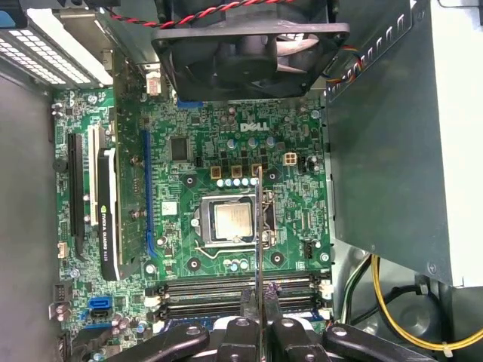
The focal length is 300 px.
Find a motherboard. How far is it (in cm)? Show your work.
Position in the image: (160, 207)
Edges: (57, 212), (327, 212)
Size in the image = 327 - 57 = 270 px
Actual size ≈ 24.3 cm
Distance from the camera = focal length × actual size / size in the image = 300 × 24.3 / 270 = 27.0 cm
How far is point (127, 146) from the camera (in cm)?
21.6
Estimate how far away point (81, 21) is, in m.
0.17
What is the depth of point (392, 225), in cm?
18.2
